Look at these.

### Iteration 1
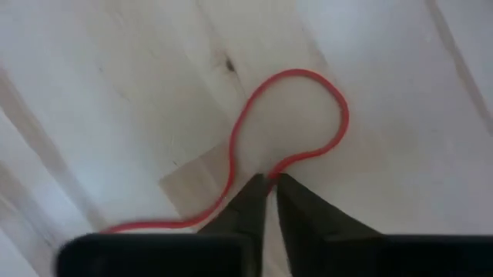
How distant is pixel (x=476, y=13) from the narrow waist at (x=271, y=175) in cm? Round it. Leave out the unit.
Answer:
8
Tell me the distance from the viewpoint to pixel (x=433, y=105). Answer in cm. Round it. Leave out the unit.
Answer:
8

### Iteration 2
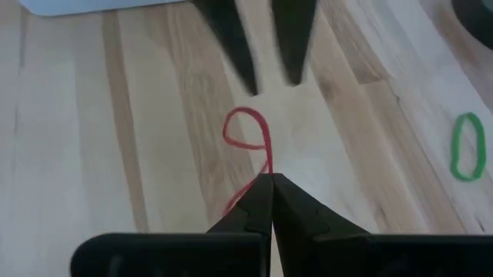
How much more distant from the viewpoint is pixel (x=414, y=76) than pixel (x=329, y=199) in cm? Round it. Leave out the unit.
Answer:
6
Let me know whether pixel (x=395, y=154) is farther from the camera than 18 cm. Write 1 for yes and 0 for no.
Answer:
1
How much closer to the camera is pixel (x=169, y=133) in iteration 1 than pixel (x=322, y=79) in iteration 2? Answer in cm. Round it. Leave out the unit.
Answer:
16

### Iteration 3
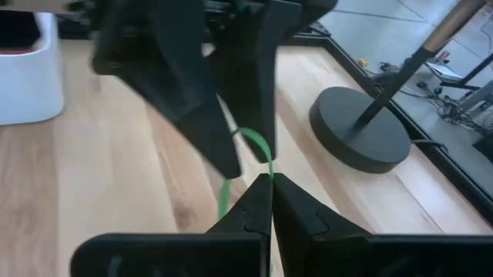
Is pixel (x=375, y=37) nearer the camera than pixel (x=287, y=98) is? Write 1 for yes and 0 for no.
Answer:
0
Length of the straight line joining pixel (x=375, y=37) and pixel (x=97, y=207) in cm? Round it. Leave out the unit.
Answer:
381
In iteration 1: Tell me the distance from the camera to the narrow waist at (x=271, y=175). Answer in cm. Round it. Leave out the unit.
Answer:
9
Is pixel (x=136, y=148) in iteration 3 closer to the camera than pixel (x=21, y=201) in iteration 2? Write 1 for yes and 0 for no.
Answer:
0

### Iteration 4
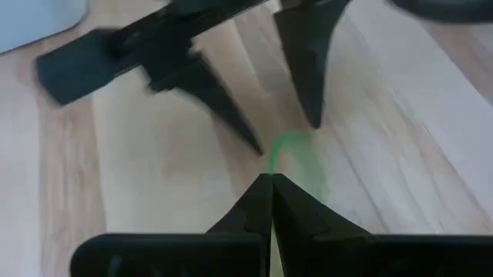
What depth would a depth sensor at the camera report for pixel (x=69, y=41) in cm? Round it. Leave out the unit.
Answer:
23
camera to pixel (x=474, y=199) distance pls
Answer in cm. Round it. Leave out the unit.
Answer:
14
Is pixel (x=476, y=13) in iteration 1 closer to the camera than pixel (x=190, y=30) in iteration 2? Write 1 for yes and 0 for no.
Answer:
1
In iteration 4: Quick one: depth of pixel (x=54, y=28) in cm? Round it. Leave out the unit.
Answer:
23
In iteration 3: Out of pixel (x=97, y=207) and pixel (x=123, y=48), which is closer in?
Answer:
pixel (x=123, y=48)
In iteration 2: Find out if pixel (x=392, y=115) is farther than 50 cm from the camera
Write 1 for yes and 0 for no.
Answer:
0
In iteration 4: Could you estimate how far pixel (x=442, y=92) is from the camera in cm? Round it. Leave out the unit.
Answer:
17
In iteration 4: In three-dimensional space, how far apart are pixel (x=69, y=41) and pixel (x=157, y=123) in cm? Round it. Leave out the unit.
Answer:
13
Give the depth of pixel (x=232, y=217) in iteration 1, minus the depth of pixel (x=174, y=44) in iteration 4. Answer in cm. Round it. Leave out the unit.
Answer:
-5
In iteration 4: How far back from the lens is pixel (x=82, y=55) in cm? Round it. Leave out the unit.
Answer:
10
